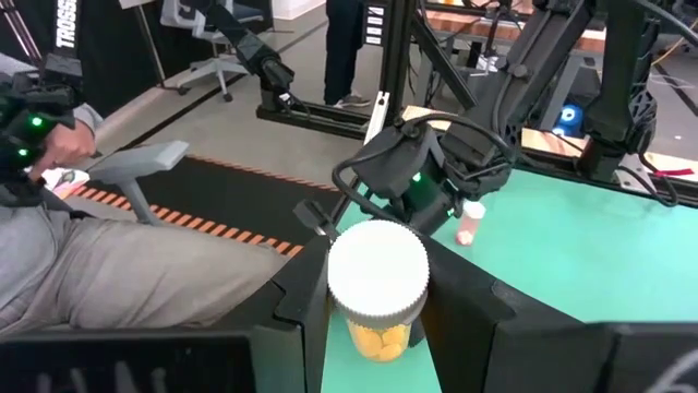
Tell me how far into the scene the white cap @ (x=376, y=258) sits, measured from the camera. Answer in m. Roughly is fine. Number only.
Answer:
0.09
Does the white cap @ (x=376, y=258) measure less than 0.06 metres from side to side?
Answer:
Yes.
